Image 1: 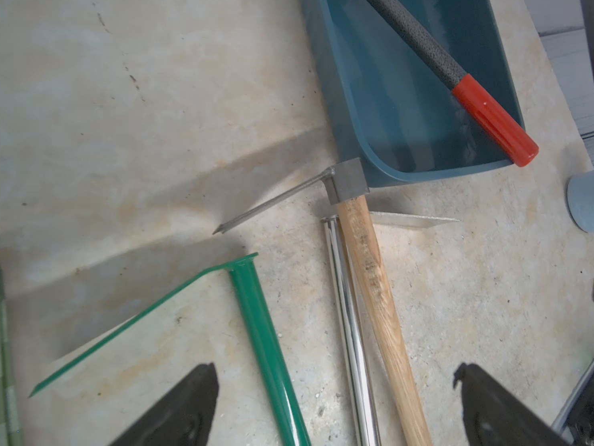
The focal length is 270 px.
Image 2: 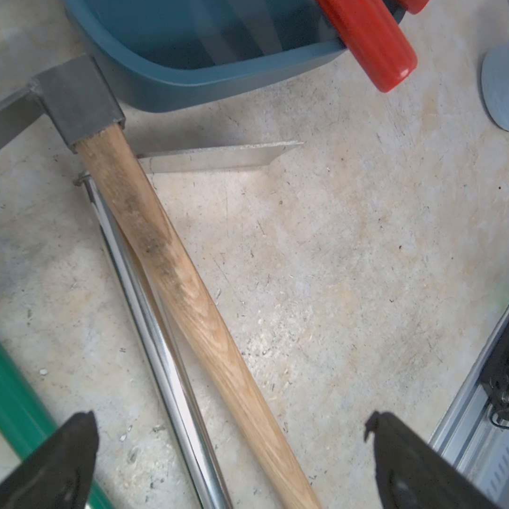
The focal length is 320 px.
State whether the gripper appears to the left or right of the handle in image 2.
right
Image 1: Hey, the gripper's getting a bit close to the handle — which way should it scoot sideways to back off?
left
